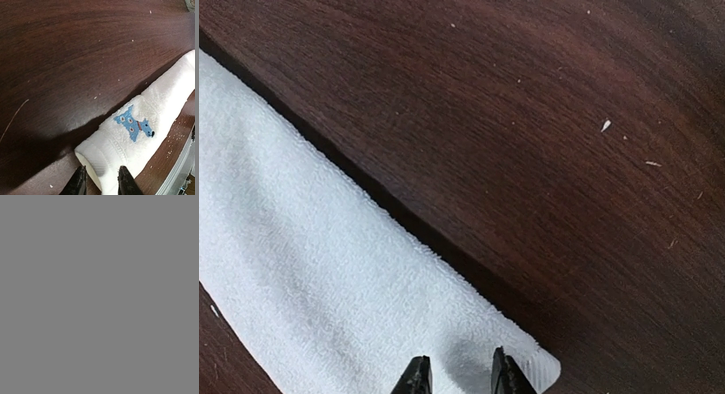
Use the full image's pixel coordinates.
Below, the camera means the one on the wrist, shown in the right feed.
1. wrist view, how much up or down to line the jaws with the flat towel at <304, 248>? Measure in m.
0.026 m up
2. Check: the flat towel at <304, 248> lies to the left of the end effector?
yep
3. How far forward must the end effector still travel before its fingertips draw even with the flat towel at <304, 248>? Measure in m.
approximately 0.036 m
